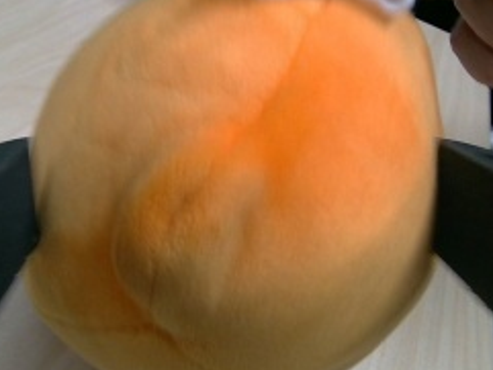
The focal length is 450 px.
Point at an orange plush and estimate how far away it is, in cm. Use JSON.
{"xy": [240, 123], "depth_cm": 7.4}
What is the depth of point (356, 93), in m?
0.076
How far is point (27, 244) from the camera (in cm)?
8.1
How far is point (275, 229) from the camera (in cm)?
7.5
